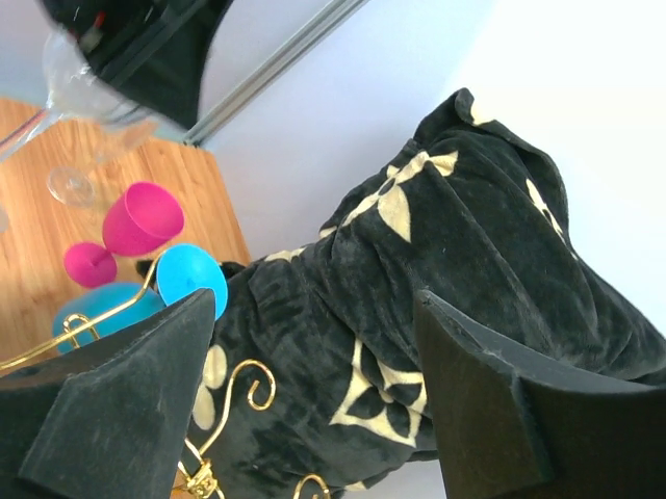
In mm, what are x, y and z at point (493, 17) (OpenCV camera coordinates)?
(259, -364, 634)

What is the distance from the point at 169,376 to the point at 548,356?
0.42 meters

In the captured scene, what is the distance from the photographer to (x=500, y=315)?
0.41 metres

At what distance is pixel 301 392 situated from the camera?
46.2 centimetres

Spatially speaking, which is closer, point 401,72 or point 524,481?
point 524,481

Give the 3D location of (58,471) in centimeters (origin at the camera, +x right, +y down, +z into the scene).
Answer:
(-4.5, 3.7, 6.7)

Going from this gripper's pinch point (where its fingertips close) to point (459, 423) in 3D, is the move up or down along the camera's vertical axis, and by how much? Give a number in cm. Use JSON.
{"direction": "down", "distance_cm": 2.3}

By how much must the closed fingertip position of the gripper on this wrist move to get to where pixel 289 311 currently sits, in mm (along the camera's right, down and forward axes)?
(-42, 58, 338)

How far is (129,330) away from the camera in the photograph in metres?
0.10

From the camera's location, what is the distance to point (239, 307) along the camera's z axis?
525mm

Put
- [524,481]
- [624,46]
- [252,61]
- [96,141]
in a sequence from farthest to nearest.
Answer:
[252,61]
[96,141]
[624,46]
[524,481]

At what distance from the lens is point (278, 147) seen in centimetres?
85.3

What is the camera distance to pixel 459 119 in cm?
54.2

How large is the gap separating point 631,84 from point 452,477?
646 mm

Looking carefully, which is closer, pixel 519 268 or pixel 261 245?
pixel 519 268

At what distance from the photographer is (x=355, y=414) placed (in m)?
0.45

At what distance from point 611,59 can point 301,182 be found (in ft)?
1.77

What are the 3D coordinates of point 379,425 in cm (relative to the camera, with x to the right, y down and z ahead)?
(5.6, 20.2, 45.4)

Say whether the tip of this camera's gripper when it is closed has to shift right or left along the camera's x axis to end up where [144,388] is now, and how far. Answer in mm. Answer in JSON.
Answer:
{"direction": "left", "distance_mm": 36}

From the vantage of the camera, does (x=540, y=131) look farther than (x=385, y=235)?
Yes

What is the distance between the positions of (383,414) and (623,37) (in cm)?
59.3

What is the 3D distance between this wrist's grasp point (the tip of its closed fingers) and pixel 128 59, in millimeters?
153

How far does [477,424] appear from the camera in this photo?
0.09 metres

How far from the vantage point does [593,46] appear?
1.861 feet

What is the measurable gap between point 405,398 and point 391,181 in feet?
0.87

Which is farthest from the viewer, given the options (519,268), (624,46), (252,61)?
(252,61)

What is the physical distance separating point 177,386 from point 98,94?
20.0cm
